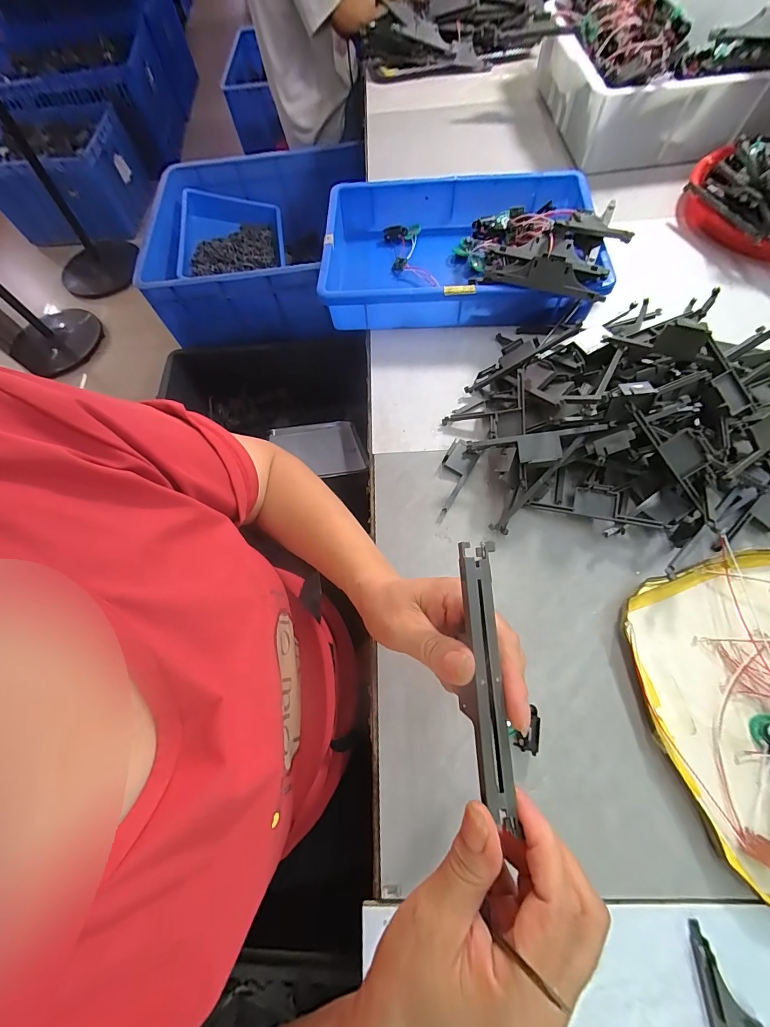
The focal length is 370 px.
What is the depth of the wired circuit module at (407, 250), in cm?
56.1
